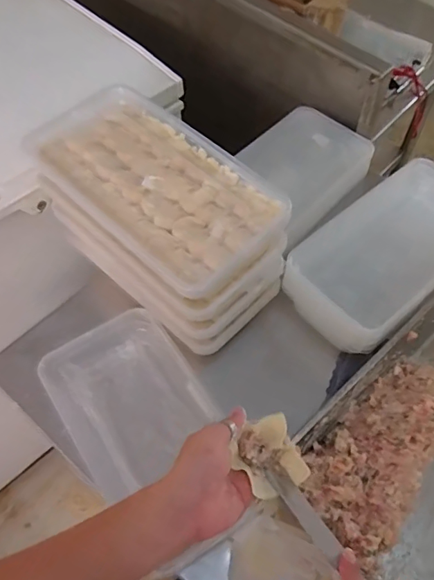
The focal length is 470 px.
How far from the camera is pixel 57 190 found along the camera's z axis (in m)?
0.653

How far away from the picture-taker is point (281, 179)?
798mm

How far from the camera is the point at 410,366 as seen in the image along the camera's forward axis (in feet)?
2.143

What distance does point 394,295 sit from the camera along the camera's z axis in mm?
718

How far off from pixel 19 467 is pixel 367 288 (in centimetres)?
108.5

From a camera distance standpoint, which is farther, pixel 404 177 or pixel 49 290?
pixel 49 290

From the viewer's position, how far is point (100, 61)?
1202 millimetres

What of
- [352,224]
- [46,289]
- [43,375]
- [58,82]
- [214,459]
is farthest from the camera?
[58,82]

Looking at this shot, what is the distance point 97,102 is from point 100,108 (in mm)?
14

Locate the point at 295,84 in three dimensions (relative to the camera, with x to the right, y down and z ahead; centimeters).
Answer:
(16.9, -43.3, 103.9)

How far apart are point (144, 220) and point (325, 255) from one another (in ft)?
0.904

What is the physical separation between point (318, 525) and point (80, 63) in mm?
1151

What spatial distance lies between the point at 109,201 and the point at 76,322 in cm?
27.1

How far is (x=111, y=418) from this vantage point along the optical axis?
66.1 centimetres

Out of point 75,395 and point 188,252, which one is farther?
point 75,395

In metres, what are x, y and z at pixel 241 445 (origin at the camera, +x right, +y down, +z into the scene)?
(0.026, 0.166, 0.492)

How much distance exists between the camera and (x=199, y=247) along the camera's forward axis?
55.0cm

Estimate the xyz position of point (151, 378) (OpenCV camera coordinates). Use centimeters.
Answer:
(-9.2, 12.8, 67.9)

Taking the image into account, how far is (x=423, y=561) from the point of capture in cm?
54.6

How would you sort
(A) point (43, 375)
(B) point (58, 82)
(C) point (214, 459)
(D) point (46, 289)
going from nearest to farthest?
(C) point (214, 459), (A) point (43, 375), (D) point (46, 289), (B) point (58, 82)

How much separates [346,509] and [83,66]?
1.131m

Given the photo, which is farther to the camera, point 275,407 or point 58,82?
point 58,82

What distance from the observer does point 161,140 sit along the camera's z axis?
648mm
